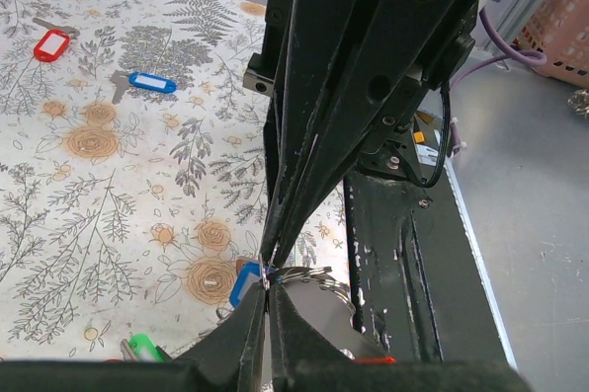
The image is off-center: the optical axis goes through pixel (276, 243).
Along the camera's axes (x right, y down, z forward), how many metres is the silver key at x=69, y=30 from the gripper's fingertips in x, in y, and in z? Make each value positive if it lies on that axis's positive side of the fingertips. (-0.225, -0.255, 0.274)
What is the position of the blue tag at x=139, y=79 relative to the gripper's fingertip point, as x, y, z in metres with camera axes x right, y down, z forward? (-0.136, -0.187, 0.246)
